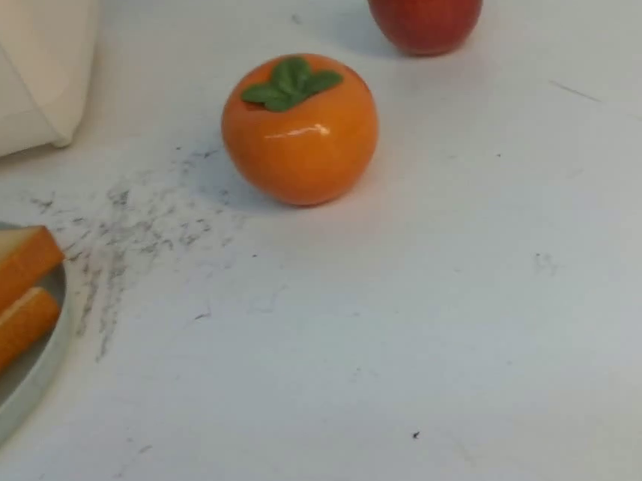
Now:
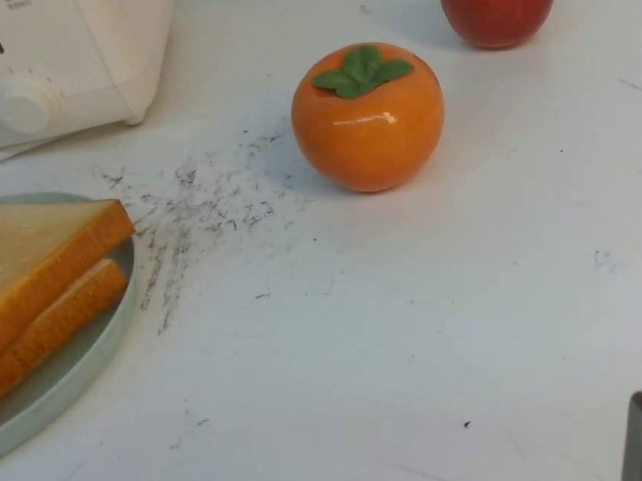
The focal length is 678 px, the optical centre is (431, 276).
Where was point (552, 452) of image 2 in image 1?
[499, 454]
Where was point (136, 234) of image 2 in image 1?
[68, 259]
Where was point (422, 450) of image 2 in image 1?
[371, 462]
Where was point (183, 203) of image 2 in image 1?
[117, 225]
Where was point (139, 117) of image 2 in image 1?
[67, 139]
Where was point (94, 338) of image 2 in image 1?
[26, 370]
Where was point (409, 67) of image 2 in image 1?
[339, 78]
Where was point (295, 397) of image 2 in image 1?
[240, 417]
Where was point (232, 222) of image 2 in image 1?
[168, 241]
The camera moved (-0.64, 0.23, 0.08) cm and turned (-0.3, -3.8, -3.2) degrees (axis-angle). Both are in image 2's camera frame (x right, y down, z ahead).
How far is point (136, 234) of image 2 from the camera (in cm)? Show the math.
Match in image 1: (68, 259)
Lens distortion: small
With the camera's turn undone = (68, 259) rotated by (0.3, 3.8, 3.2) degrees = (125, 238)
Parallax in x = 125 - 136 = -11 px
Pixels from centre = 125 - 431 = -306 px
Depth = (focal length × move right - pixels from centre × move ahead) / parallax = (678 × (-0.64) - (-306) × 0.08) / (-11) = (-433.92 - (-24.48)) / (-11) = -409.44 / (-11) = 37.2 cm
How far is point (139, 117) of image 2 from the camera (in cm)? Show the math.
Match in image 1: (67, 139)
Lens distortion: small
With the camera's turn undone = (67, 139) rotated by (0.3, 3.8, 3.2) degrees = (131, 121)
Parallax in x = 131 - 139 = -8 px, too small to triangulate
Depth by eye ≈ 45.3 cm
